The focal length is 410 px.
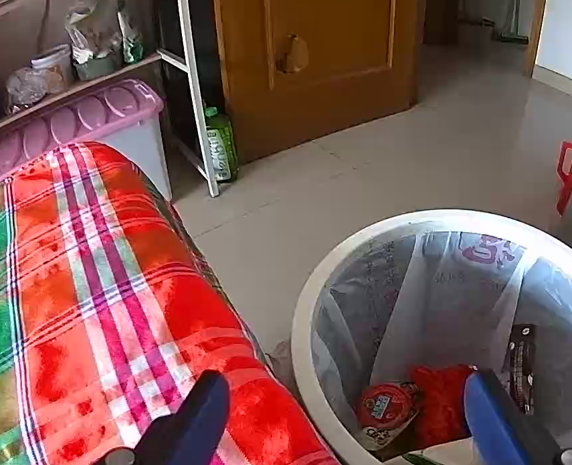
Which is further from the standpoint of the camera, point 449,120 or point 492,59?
point 492,59

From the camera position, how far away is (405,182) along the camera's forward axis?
1188 mm

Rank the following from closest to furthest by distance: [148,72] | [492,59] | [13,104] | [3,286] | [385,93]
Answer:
[3,286] → [13,104] → [148,72] → [385,93] → [492,59]

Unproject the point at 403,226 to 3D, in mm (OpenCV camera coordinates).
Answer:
(92, -5, 315)

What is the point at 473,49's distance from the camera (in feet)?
7.973

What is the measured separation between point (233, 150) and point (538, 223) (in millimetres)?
913

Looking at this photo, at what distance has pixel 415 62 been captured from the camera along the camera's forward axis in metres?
1.461

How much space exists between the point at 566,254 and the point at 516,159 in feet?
3.975

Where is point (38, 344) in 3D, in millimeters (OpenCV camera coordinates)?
(-140, 58, 194)

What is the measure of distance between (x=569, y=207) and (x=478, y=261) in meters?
0.429

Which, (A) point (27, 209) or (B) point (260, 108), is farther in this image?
(B) point (260, 108)

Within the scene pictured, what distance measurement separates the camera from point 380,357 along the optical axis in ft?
1.192

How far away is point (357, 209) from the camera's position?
1.104 m

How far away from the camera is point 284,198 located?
116.5cm

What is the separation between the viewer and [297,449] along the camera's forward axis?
0.146 meters

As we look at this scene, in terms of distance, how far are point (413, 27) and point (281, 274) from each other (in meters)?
1.065

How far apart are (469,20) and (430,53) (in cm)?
73.3

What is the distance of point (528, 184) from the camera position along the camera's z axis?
1.169 meters

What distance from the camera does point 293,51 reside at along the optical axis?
3.878ft

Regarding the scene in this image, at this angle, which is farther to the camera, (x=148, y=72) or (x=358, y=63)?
(x=358, y=63)

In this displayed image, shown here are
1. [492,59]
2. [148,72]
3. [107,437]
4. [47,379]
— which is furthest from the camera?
[492,59]

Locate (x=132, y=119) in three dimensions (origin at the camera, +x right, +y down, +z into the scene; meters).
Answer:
(-0.384, -0.281, 0.945)

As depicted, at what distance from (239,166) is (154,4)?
618mm
